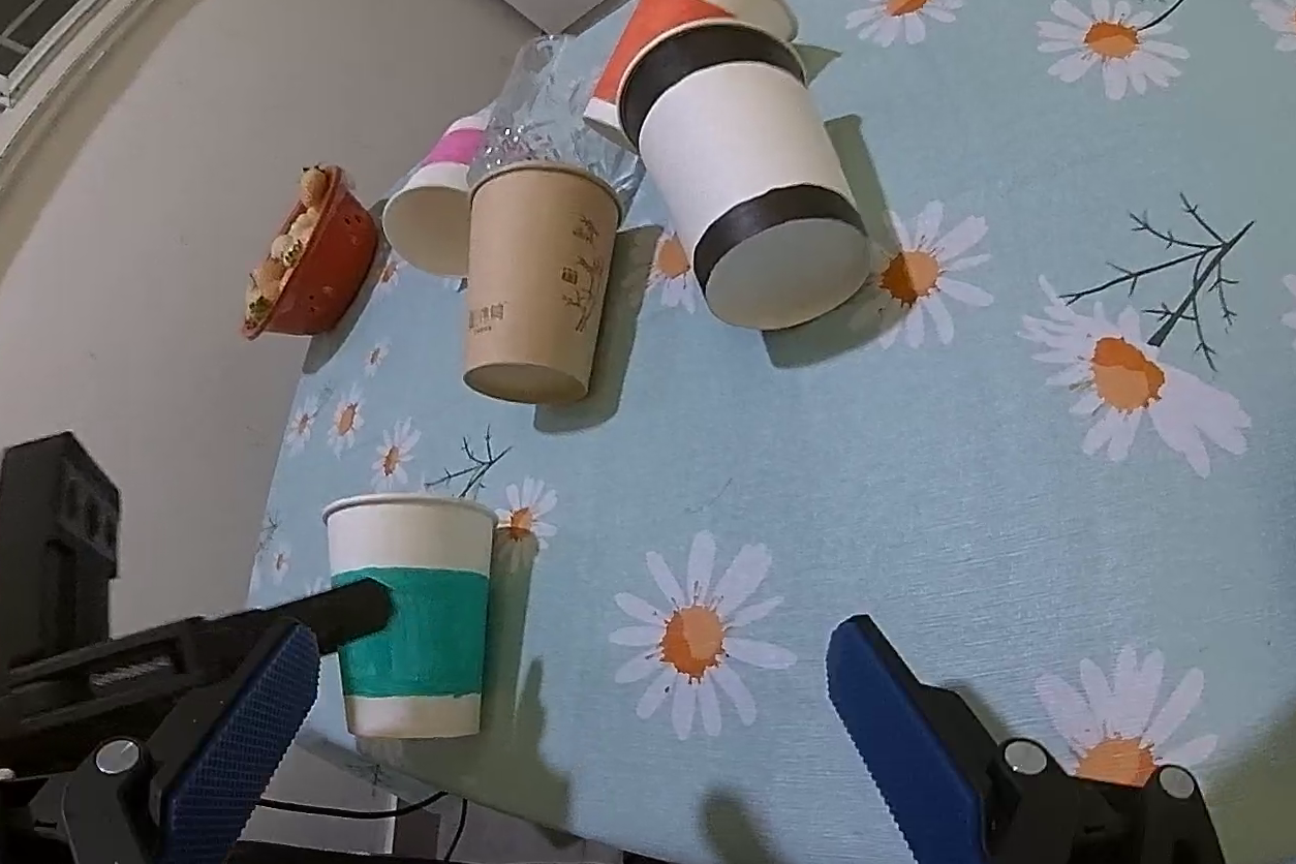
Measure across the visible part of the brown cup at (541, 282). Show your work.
Real span ≈ 5.6 cm
Endpoints: (467, 279), (605, 286)
Span in pixels = √((605 − 467)² + (286 − 279)²) = 138 px
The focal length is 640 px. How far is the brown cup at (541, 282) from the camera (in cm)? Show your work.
Distance = focal length × real span ÷ span in pixels = 640 × 5.6 ÷ 138 = 26.0 cm
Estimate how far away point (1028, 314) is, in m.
0.138
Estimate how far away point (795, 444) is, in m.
0.185
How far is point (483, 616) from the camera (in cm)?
24.4
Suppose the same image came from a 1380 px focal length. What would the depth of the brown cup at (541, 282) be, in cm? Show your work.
Distance = focal length × real span ÷ span in pixels = 1380 × 5.6 ÷ 138 = 56.0 cm
